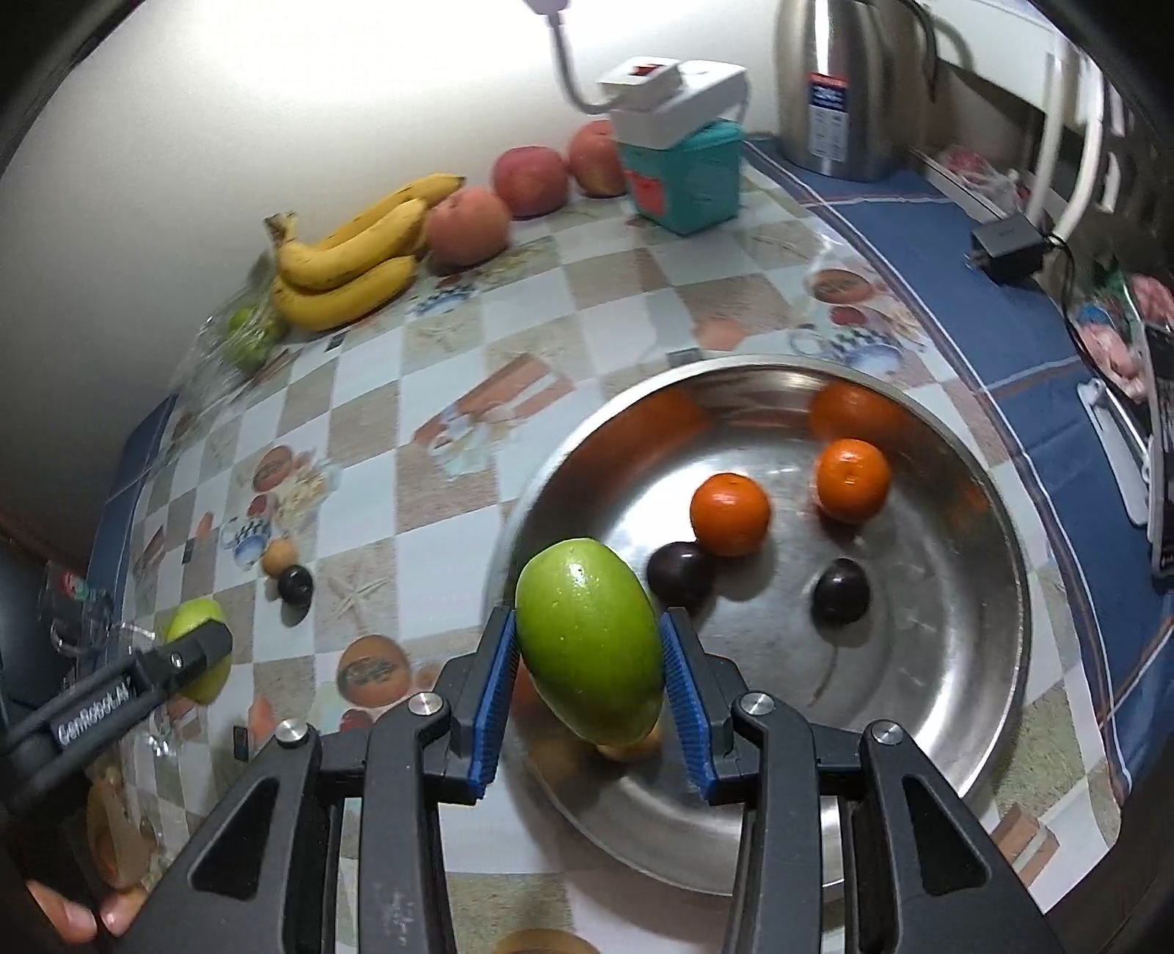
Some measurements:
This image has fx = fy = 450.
[request] Which side of the image is free of the metal bowl at (935, 657), right or left?
[reply] left
[request] If a cursor moved straight across the picture from left to right, would it pass the small tan round fruit at (279, 558) before the bigger green fruit at (588, 641)?
[reply] yes
[request] Explaining to a person looking back at the camera: is the bigger green fruit at (588, 641) on their right or left relative to the small tan round fruit at (279, 558)?
[reply] left
[request] Starting from the middle of the photo, should the arm slide right or left to touch the metal bowl at (935, 657)?
[reply] right
